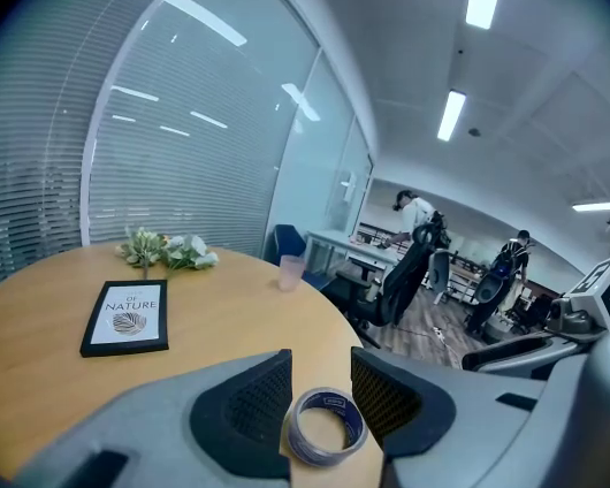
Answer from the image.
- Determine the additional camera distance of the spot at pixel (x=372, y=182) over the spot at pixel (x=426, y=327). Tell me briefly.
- Around 2.14 m deeper.
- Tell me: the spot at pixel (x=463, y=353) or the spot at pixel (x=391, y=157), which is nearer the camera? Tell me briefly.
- Should be the spot at pixel (x=463, y=353).
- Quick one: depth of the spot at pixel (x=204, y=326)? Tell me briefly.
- 0.29 m.
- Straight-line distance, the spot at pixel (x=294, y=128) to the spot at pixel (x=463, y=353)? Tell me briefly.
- Close to 2.80 m.
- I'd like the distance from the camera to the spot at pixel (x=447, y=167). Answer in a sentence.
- It's about 2.91 m away.
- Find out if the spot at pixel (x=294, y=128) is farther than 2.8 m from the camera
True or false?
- False
